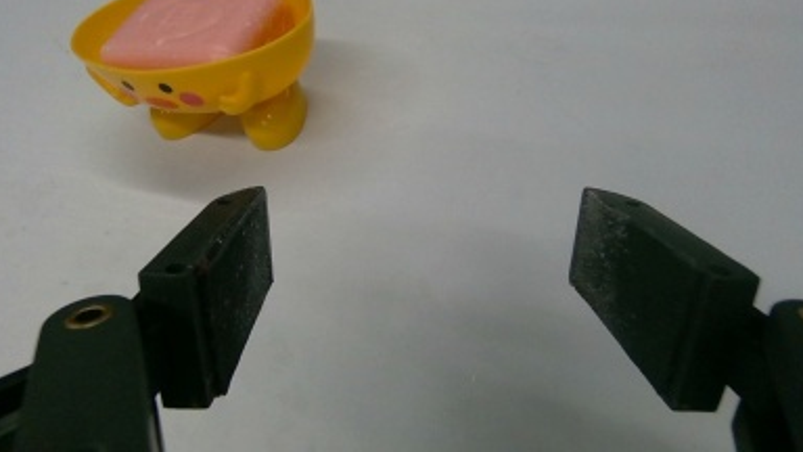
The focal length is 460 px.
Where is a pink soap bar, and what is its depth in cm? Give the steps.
Location: (191, 28)
Endpoints: (114, 34), (288, 18)
Size in the image = sqrt((288 - 114)^2 + (34 - 18)^2) = 175 px
Real size ≈ 8.1 cm
Distance from the camera = focal length * real size / size in the image = 460 * 8.1 / 175 = 21.3 cm
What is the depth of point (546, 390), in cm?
13.6
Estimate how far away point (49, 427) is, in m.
0.048
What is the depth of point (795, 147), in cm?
16.8
